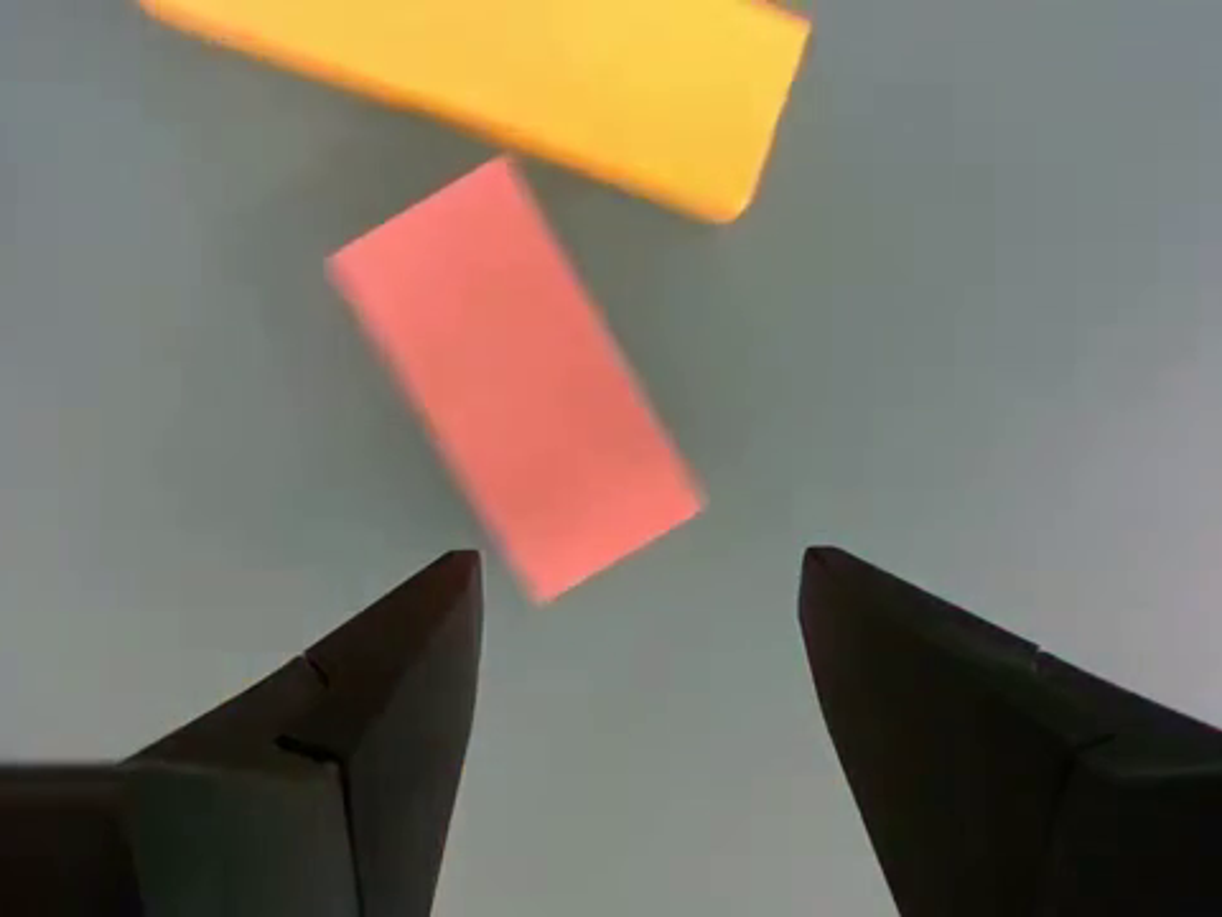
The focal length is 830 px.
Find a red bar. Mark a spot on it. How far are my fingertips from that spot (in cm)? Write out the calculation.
Where the fingertips would meet: pixel (664, 596), depth ≈ 10.9 cm
Red bar: pixel (472, 304), depth ≈ 12.0 cm
Forward = object depth − fingertip depth = 12.0 − 10.9 = 1.1 cm
Right of the fingertips ≈ -2.7 cm
Down from the fingertips ≈ -4.0 cm
Straight-line distance = √(forward² + right² + down²) = √(1.1² + (-2.7)² + (-4.0)²) = 4.9 cm
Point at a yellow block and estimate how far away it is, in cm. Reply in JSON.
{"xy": [630, 87], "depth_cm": 11.8}
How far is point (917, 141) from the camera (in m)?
0.14
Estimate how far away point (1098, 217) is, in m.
0.14
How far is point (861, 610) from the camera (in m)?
0.09
